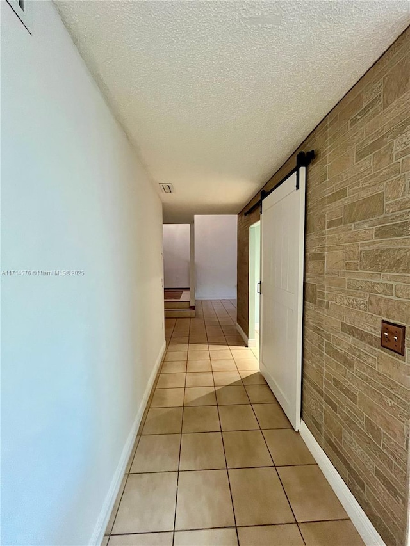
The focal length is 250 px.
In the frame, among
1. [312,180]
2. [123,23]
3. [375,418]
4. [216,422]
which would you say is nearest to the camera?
[123,23]

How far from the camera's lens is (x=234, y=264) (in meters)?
8.62

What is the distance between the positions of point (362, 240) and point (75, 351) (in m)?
1.43

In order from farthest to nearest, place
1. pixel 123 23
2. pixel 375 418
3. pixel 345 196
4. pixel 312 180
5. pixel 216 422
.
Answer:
pixel 216 422, pixel 312 180, pixel 345 196, pixel 375 418, pixel 123 23

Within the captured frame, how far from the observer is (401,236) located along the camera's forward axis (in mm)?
1018

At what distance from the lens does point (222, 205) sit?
13.4 ft

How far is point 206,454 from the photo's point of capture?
176 cm

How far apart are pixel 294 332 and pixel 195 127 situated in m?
1.69

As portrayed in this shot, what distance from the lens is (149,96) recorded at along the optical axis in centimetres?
133

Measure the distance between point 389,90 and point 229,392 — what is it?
2594 millimetres

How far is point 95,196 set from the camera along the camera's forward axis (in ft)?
4.02

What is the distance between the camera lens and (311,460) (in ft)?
5.58

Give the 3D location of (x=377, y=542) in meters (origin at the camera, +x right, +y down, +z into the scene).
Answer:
(0.79, 1.23, 1.13)

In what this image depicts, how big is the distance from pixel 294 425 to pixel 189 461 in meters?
0.88

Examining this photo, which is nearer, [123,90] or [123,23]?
[123,23]

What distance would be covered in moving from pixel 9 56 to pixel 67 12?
40 centimetres

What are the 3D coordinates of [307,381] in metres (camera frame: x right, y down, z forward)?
(0.77, 0.82, 1.85)

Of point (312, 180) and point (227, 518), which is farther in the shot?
point (312, 180)

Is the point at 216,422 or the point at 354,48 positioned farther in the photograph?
the point at 216,422

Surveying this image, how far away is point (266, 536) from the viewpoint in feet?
4.09

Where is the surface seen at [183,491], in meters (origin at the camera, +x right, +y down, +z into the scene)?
(-0.13, 1.31, 1.48)

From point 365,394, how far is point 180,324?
4.26 m

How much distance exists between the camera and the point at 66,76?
0.94 m
